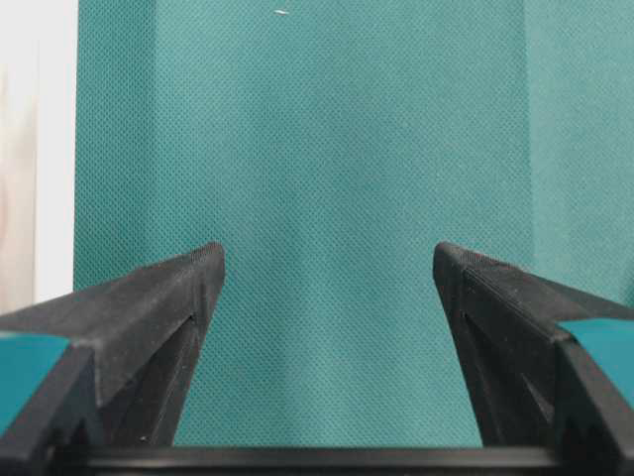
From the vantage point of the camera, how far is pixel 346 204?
0.706 ft

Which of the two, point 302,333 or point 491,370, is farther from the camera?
point 302,333

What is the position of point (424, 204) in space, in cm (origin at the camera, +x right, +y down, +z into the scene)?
(4.0, -1.0, 21.5)

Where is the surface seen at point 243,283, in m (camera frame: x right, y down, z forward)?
(-0.022, 0.017, 0.213)

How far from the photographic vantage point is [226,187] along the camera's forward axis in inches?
8.47

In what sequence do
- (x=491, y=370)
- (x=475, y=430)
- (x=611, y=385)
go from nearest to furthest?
1. (x=611, y=385)
2. (x=491, y=370)
3. (x=475, y=430)

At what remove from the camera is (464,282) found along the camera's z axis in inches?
5.55

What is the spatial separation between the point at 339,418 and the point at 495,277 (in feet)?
0.33

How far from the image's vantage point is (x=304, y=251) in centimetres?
21.4

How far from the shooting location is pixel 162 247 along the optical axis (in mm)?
213

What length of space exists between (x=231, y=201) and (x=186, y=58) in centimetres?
5.3

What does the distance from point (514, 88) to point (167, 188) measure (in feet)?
0.41

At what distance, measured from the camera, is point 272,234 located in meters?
0.21

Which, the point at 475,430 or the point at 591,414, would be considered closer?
the point at 591,414

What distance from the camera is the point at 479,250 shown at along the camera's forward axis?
8.43 inches

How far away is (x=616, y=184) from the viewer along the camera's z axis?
21.6 cm

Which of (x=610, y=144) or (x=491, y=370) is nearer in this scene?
(x=491, y=370)

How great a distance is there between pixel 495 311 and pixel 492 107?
0.12 metres

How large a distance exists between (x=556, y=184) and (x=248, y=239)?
4.22 inches

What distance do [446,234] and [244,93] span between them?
85mm

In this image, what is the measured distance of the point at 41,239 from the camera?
0.553 ft

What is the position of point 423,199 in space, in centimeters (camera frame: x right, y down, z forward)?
(4.0, -1.1, 21.6)

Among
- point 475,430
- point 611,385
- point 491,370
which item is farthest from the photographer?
point 475,430
